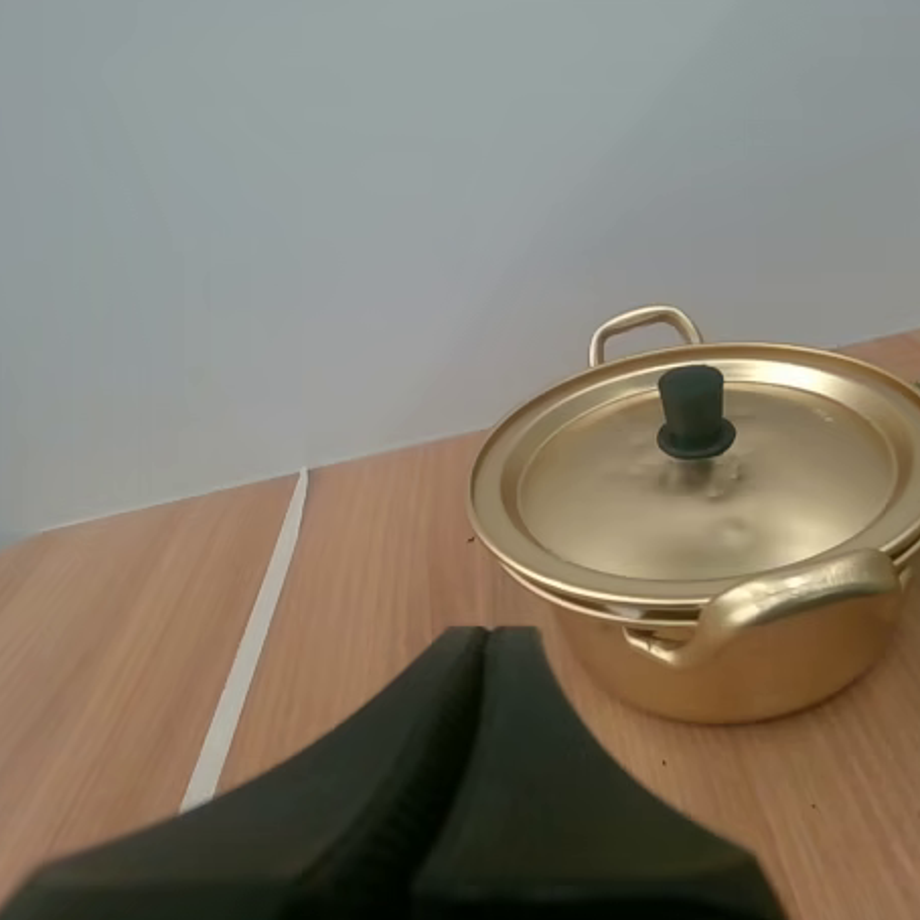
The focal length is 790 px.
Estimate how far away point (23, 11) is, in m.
0.366
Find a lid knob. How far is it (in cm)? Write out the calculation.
Position in the image: (694, 412)
Edges: (696, 365), (696, 458)
Size in the image = 458 - 365 = 93 px
Real size ≈ 3.2 cm
Depth = focal length · real size / size in the image = 790 · 3.2 / 93 = 27.2 cm
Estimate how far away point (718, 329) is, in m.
0.487
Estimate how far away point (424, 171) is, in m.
0.421
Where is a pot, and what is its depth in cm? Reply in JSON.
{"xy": [724, 566], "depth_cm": 23.3}
